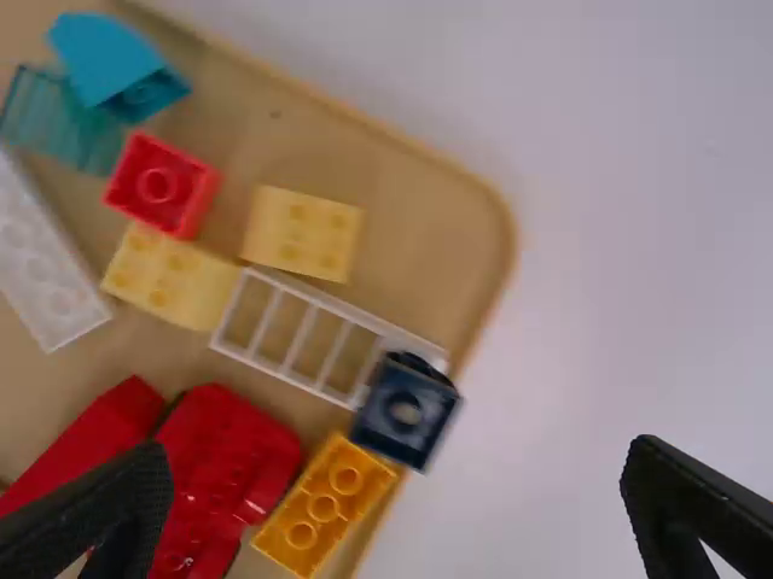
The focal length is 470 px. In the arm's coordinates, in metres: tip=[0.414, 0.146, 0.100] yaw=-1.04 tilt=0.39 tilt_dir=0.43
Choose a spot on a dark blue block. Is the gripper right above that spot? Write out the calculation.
Dark blue block: at (406, 410)
Spot straight below the gripper: (390, 372)
Gap right in the picture ≈ 0.006 m
Gap up in the picture ≈ -0.015 m
Picture right, in the arm's axes = (cos(yaw), sin(yaw)) = (cos(-1.04), sin(-1.04)) = (0.506, -0.862)
Picture up, in the arm's axes = (-sin(yaw), cos(yaw)) = (0.862, 0.506)
Move = gap right × picture right + gap up × picture up = 0.006 × (0.506, -0.862) + (-0.015) × (0.862, 0.506) = (-0.010, -0.013) m
New position = tip + move = (0.414, 0.146) + (-0.010, -0.013) = (0.404, 0.133) m
Distance to move = √((-0.010)² + (-0.013)²) = 0.016 m
Lined up (within 0.02 m)? 0.016 < 0.02, so yes
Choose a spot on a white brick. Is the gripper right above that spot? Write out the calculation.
White brick: at (46, 253)
Spot straight below the gripper: (390, 372)
Gap right in the picture ≈ -0.145 m
Gap up in the picture ≈ 0.046 m
Picture right, in the arm's axes = (cos(yaw), sin(yaw)) = (cos(-1.04), sin(-1.04)) = (0.506, -0.862)
Picture up, in the arm's axes = (-sin(yaw), cos(yaw)) = (0.862, 0.506)
Move = gap right × picture right + gap up × picture up = -0.145 × (0.506, -0.862) + 0.046 × (0.862, 0.506) = (-0.034, 0.148) m
New position = tip + move = (0.414, 0.146) + (-0.034, 0.148) = (0.380, 0.294) m
Distance to move = √((-0.034)² + 0.148²) = 0.152 m
Lined up (within 0.02 m)? 0.152 ≥ 0.02, so no
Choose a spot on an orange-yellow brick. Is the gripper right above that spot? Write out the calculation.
Orange-yellow brick: at (323, 504)
Spot straight below the gripper: (390, 372)
Gap right in the picture ≈ -0.029 m
Gap up in the picture ≈ -0.065 m
Picture right, in the arm's axes = (cos(yaw), sin(yaw)) = (cos(-1.04), sin(-1.04)) = (0.506, -0.862)
Picture up, in the arm's axes = (-sin(yaw), cos(yaw)) = (0.862, 0.506)
Move = gap right × picture right + gap up × picture up = -0.029 × (0.506, -0.862) + (-0.065) × (0.862, 0.506) = (-0.071, -0.008) m
New position = tip + move = (0.414, 0.146) + (-0.071, -0.008) = (0.343, 0.138) m
Distance to move = √((-0.071)² + (-0.008)²) = 0.071 m
Lined up (within 0.02 m)? 0.071 ≥ 0.02, so no
